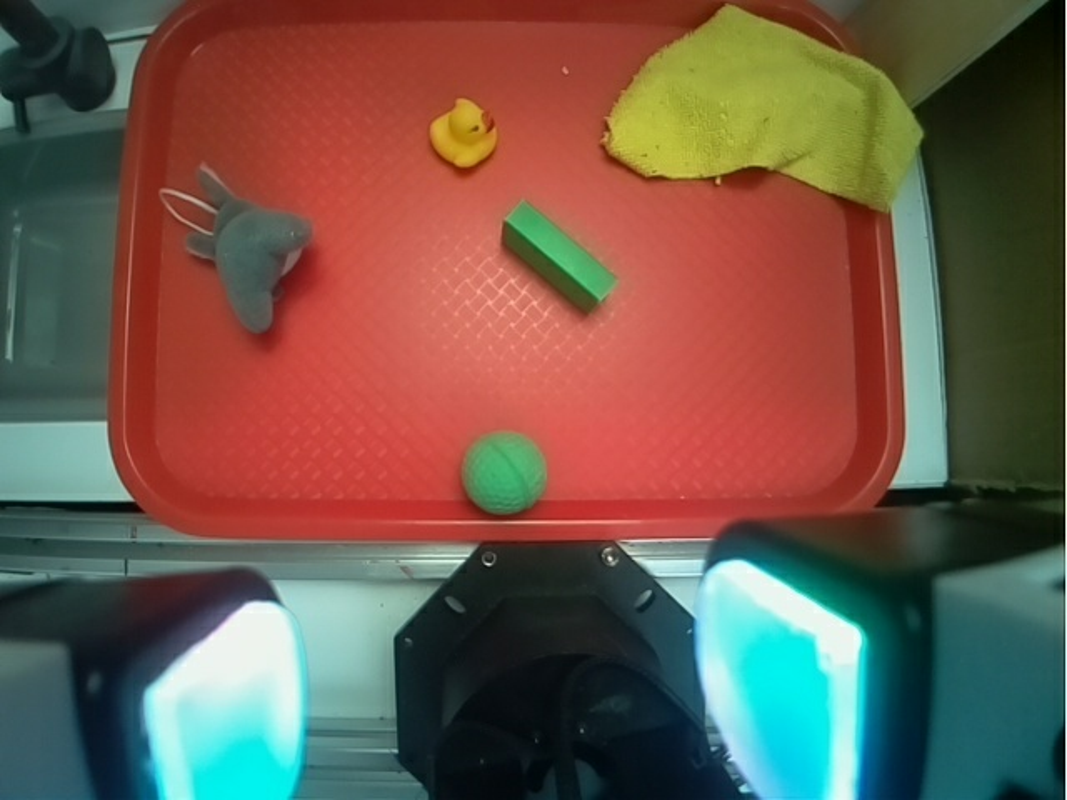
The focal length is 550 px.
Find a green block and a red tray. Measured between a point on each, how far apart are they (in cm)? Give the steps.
Green block: at (559, 254), depth ≈ 25.6 cm
Red tray: at (751, 417), depth ≈ 28.2 cm
Difference across the image ≈ 12.7 cm
Depth difference = 28.2 - 25.6 = 2.6 cm
Straight-line distance = √(difference across the image² + depth difference²) = √(12.7² + 2.6²) = 13.0 cm
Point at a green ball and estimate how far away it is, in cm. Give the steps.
Pixel: (504, 470)
Edges: (462, 474), (546, 474)
Span in the image = 546 - 462 = 84 px
Physical span ≈ 3.8 cm
Depth = focal length × physical span / span in the image = 550 × 3.8 / 84 = 24.9 cm
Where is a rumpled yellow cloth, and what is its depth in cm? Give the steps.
Pixel: (767, 109)
Edges: (631, 82), (920, 126)
Span in the image = √((920 - 631)² + (126 - 82)²) = 292 px
Physical span ≈ 14.8 cm
Depth = focal length × physical span / span in the image = 550 × 14.8 / 292 = 27.9 cm
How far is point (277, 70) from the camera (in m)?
0.290
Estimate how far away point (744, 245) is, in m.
0.286
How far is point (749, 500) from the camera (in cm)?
27.9
